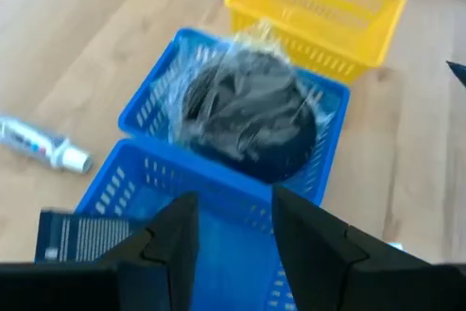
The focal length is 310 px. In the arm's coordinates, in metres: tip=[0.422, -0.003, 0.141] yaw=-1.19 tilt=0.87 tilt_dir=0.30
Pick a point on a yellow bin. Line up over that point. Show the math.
Yellow bin: pixel (331, 11)
Going straight down, the gripper lands at: (201, 261)
Error right in the picture ≈ 0.138 m
Error up in the picture ≈ 0.254 m
Picture right, in the arm's axes = (cos(yaw), sin(yaw)) = (cos(-1.19), sin(-1.19)) = (0.372, -0.928)
Picture up, in the arm's axes = (-sin(yaw), cos(yaw)) = (0.928, 0.372)
Move = error right * picture right + error up * picture up = 0.138 * (0.372, -0.928) + 0.254 * (0.928, 0.372) = (0.287, -0.034) m
Goal = tip + move = (0.422, -0.003) + (0.287, -0.034) = (0.709, -0.037) m
Length of the move = sqrt(0.287^2 + (-0.034)^2) = 0.289 m
Already lined up (within 0.02 m)? 0.289 >= 0.02, so no
